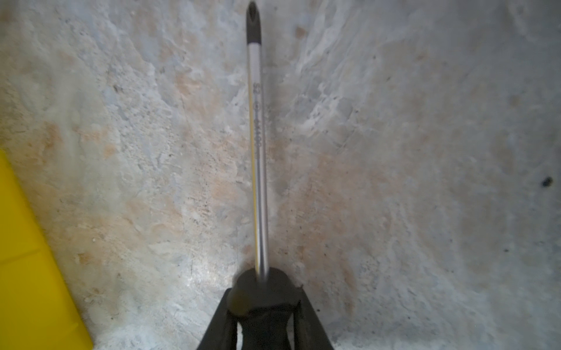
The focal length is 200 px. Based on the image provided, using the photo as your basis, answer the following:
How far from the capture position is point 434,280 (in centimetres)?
8.7

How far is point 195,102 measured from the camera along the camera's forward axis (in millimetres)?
90

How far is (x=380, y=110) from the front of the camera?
0.08m

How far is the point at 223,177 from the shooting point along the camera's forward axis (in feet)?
0.30

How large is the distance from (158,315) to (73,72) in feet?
0.40

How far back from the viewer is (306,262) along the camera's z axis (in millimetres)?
93

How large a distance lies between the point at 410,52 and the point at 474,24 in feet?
0.07

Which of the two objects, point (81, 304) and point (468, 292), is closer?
point (468, 292)

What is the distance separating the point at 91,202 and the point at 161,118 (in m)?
0.06

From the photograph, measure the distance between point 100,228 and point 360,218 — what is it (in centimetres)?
13.2

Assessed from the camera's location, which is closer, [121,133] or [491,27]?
[491,27]

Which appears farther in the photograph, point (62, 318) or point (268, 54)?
point (62, 318)

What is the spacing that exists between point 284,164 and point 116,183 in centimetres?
8.6

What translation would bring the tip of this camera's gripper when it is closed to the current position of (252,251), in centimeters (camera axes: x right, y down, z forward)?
(-0.8, -2.0, 0.1)

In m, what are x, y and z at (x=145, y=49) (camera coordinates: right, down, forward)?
(-0.058, -0.058, 0.090)

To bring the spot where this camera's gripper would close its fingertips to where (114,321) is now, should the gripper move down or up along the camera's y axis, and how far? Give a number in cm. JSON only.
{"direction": "down", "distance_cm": 2.2}

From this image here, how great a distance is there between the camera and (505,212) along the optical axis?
80 mm

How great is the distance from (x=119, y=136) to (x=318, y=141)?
95mm

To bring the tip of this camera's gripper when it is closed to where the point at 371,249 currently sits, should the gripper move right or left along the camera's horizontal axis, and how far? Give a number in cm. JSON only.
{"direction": "right", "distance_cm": 4.5}

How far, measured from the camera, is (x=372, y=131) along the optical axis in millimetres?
82

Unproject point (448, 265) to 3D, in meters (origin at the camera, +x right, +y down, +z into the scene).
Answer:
(0.076, 0.033, 0.085)

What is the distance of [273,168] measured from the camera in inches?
3.51

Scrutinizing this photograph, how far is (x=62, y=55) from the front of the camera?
9.5cm

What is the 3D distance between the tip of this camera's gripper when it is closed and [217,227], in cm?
4.0

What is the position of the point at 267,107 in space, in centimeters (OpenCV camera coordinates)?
(-0.2, -3.2, 8.6)
